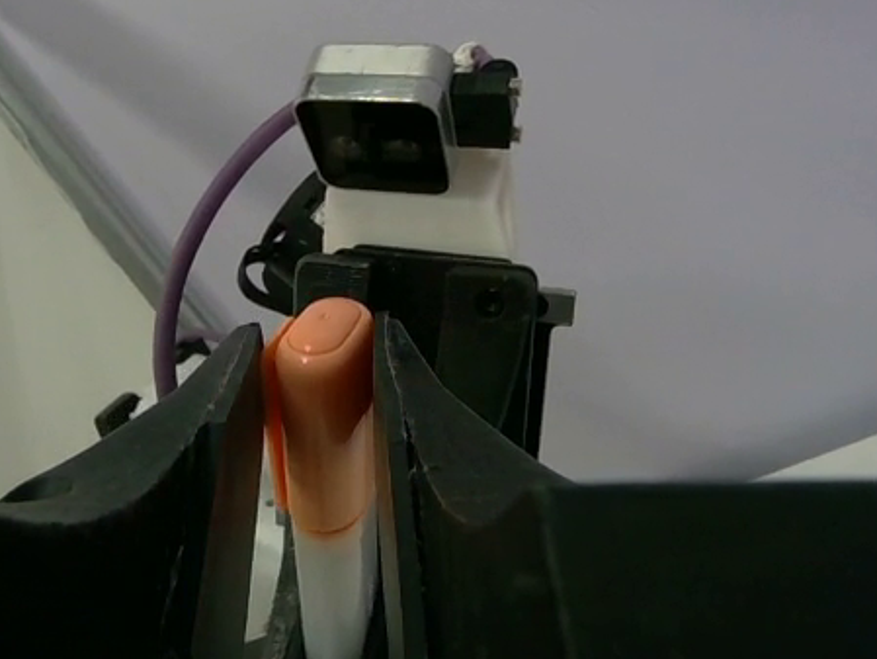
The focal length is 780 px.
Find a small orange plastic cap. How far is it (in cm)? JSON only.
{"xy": [325, 354], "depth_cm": 13.1}
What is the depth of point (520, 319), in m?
0.204
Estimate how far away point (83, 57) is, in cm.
77.7
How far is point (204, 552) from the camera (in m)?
0.085
